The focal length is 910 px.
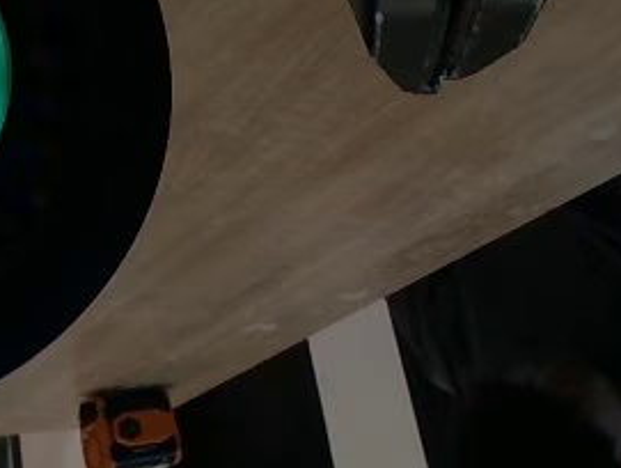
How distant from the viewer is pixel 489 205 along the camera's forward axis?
27.36 inches

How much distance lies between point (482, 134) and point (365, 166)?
7.7cm

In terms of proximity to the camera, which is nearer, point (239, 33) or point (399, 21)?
point (399, 21)

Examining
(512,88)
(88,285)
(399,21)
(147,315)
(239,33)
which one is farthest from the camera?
(147,315)

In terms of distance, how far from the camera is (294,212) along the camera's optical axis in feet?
2.068

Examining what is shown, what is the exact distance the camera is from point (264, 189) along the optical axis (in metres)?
0.583

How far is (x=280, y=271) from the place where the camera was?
0.742 metres

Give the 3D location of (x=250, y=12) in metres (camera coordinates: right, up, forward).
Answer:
(-0.026, 0.097, 0.402)

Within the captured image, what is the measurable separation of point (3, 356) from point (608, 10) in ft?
1.210

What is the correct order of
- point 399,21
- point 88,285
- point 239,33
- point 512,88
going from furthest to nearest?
1. point 512,88
2. point 239,33
3. point 88,285
4. point 399,21

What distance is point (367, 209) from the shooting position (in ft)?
2.145

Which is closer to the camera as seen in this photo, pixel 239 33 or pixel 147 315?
pixel 239 33

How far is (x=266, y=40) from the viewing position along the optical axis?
42.4 cm

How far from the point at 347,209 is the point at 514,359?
541mm

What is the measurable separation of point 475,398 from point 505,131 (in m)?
0.518

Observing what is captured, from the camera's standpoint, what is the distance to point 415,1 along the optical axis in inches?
3.27

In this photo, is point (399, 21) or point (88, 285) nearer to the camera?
point (399, 21)

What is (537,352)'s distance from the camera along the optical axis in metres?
1.094

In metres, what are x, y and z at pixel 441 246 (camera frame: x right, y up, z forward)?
(0.112, -0.011, 0.773)

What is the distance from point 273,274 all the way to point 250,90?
0.300 meters

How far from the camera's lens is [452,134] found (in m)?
0.566

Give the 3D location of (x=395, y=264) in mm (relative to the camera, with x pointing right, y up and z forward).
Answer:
(75, -27, 797)

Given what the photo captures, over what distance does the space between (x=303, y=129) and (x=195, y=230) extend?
14.3 cm
